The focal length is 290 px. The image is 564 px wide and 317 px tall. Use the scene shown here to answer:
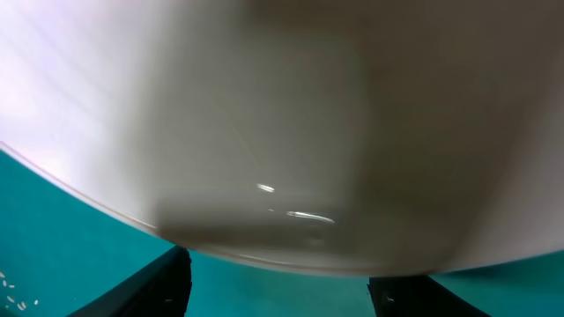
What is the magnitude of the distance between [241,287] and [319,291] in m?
0.036

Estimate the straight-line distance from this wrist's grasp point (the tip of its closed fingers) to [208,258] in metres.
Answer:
0.047

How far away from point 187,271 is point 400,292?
6.5 centimetres

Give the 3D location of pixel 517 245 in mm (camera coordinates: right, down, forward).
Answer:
(69, 26, 82)

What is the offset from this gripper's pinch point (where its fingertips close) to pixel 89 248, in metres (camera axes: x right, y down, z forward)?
(-0.107, 0.017, 0.066)

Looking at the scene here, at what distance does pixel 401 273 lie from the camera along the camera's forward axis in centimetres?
7.2

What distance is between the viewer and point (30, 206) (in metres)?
0.167

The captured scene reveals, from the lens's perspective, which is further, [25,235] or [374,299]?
[25,235]

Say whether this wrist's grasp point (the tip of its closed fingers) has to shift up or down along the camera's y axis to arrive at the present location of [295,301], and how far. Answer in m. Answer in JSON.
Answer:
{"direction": "down", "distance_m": 0.026}

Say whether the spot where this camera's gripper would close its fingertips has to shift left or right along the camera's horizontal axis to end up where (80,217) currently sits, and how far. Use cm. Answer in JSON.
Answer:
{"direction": "left", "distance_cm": 10.7}

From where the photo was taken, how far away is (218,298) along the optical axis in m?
0.136

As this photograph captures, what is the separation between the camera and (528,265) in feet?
0.273

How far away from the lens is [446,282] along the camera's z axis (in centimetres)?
9.4

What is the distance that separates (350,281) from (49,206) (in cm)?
16.7

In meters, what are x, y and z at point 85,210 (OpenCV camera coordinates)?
(-0.102, 0.028, 0.150)

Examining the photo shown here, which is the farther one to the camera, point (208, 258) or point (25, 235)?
point (25, 235)

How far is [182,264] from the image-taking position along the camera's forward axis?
8.9cm

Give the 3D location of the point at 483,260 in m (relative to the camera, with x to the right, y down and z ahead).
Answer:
(0.063, 0.032, 0.088)

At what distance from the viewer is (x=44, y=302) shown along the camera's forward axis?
0.673 feet

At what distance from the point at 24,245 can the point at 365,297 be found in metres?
0.214

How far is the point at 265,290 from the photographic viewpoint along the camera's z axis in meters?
0.123

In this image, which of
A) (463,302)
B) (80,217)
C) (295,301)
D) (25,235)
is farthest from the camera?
(25,235)

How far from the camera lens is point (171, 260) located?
0.264 feet

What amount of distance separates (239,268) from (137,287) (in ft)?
0.210

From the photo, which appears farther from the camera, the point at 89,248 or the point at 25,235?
the point at 25,235

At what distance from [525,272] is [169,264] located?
10.4cm

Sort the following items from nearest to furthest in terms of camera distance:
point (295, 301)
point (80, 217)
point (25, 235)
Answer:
point (295, 301) < point (80, 217) < point (25, 235)
